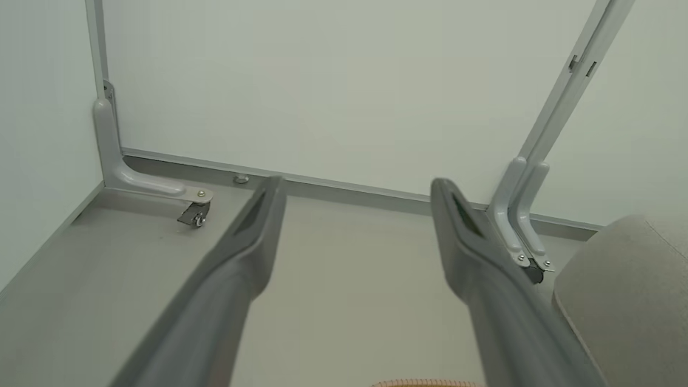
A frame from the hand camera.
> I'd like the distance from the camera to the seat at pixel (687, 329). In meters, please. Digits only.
0.45
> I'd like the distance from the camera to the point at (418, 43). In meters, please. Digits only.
0.71
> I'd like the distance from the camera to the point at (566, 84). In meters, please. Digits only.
0.78
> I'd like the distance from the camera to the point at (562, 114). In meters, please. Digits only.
0.82
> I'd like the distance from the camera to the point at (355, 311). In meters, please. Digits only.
0.71
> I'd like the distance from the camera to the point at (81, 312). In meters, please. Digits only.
0.59
